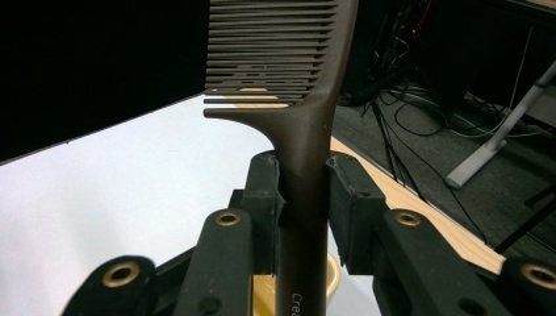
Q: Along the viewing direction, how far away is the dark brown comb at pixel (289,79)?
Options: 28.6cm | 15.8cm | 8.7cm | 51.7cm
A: 8.7cm
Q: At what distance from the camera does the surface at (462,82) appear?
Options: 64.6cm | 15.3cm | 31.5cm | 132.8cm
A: 132.8cm
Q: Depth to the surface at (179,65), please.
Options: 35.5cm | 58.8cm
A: 58.8cm
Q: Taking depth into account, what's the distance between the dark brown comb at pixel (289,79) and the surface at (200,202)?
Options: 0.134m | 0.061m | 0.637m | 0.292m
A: 0.292m
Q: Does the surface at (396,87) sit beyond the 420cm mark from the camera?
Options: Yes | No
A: No
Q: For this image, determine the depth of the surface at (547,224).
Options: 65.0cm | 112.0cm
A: 112.0cm
